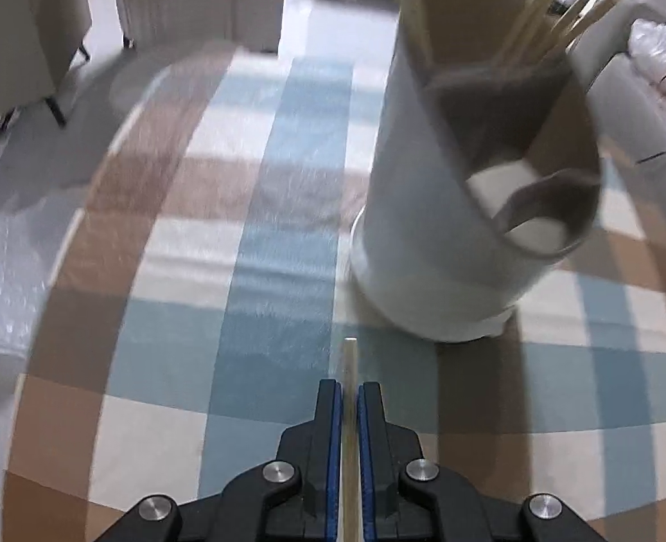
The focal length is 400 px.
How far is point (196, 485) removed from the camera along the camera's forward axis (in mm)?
176

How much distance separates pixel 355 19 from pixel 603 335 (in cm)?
135.8

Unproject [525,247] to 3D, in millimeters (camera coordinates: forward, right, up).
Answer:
(140, 74, 10)

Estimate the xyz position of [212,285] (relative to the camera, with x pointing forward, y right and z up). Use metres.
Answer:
(0.237, -0.074, -0.008)

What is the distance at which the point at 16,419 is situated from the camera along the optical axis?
0.172 m

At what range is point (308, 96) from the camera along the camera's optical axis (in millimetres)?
346

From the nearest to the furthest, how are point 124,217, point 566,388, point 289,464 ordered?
1. point 289,464
2. point 566,388
3. point 124,217

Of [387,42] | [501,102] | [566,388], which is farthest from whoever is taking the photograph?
[387,42]

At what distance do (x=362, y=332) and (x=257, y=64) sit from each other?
0.303 meters

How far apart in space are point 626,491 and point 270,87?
0.453 meters

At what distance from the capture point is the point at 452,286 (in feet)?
0.579

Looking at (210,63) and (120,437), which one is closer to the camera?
(120,437)

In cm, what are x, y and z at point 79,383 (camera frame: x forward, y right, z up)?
(19.2, -15.0, -6.3)

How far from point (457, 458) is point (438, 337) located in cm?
7.2

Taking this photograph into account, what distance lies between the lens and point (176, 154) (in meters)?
0.290

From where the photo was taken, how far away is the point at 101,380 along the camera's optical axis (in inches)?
7.70

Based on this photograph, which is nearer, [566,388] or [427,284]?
[427,284]

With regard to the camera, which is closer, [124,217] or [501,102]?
[501,102]

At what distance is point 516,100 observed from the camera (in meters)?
0.156

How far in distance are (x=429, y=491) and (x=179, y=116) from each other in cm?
34.3

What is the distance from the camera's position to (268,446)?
19.2 cm

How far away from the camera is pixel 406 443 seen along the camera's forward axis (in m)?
0.089
